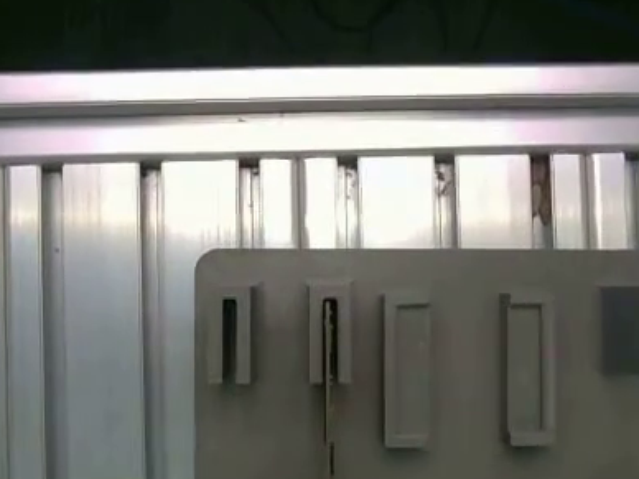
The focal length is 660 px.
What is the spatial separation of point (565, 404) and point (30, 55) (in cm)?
110.1

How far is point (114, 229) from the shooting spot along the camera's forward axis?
0.865ft

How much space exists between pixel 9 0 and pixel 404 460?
1.141 metres

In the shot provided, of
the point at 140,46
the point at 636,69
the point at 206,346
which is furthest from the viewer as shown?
the point at 140,46

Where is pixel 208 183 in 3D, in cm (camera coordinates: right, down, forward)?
(-4.5, -2.2, 26.6)

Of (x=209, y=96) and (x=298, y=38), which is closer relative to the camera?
(x=209, y=96)

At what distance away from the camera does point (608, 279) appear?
0.258m

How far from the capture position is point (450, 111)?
0.894ft

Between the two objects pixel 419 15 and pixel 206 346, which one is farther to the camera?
pixel 419 15

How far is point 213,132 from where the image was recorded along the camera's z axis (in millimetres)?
268

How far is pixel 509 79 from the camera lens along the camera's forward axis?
0.888 ft

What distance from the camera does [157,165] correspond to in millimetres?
269

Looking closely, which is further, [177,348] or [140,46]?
[140,46]

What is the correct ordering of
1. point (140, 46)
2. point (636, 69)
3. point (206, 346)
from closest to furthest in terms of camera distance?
point (206, 346) < point (636, 69) < point (140, 46)

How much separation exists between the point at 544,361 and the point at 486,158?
0.278 ft

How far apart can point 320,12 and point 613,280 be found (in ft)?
3.136

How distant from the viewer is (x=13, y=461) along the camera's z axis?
0.254 metres

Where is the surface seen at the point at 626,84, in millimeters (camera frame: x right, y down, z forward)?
(128, -64, 272)

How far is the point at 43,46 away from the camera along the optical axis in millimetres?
1111

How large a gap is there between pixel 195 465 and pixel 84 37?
102.2 cm

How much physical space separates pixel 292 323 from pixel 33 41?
41.09 inches

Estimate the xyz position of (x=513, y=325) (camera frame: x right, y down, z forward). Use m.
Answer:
(0.074, 0.033, 0.247)

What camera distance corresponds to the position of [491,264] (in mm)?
257
